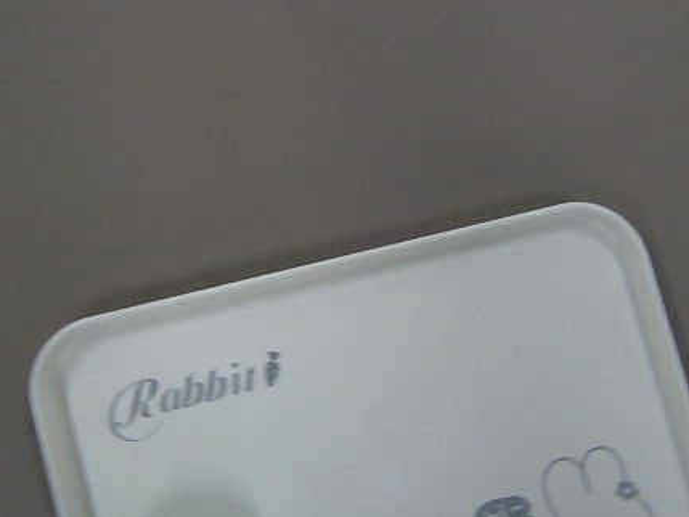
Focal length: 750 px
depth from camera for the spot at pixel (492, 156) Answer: The spot at pixel (492, 156) sits about 37.9 cm away.
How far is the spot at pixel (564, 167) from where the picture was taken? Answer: Somewhere near 38.0 cm.
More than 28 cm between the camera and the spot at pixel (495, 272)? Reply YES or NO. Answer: YES
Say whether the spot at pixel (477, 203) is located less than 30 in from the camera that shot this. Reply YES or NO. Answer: YES
